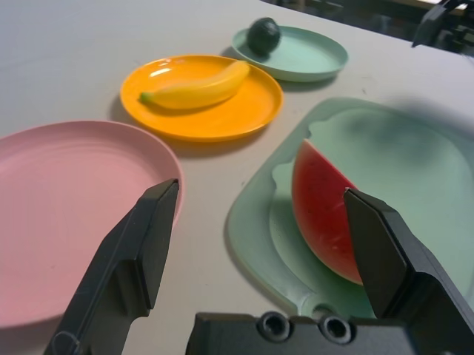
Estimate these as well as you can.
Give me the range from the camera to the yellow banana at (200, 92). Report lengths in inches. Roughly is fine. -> Close to 13 inches.
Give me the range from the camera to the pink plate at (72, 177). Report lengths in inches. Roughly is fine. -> Close to 10 inches.
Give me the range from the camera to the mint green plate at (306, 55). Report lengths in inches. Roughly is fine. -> Close to 19 inches.
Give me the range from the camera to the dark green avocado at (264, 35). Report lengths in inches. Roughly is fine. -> Close to 18 inches.
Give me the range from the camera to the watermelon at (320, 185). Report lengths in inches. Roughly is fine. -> Close to 8 inches.
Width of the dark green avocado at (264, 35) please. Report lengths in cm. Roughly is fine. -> Close to 6 centimetres.
